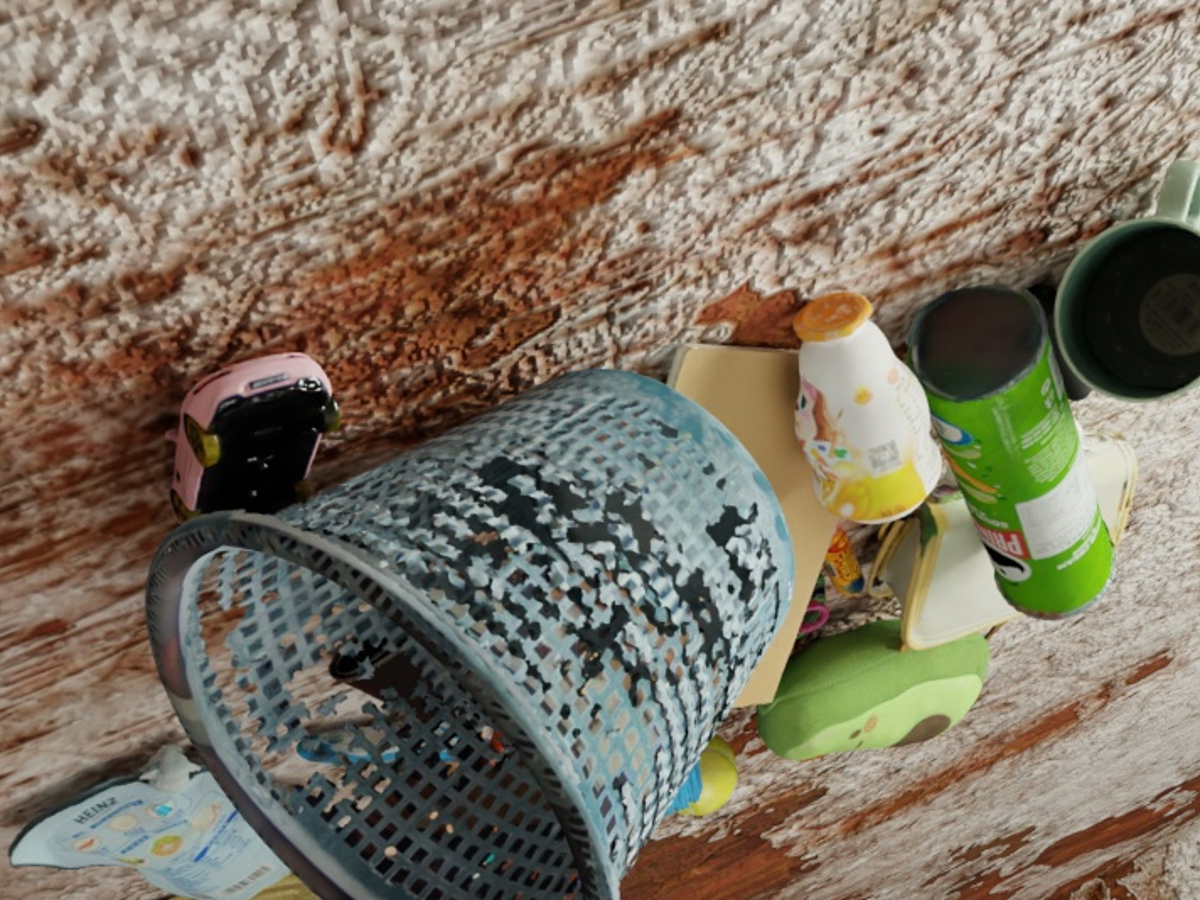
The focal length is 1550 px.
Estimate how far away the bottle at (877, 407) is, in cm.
72.6
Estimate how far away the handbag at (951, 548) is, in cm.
96.2
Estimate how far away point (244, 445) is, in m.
0.57
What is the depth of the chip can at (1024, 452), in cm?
82.5
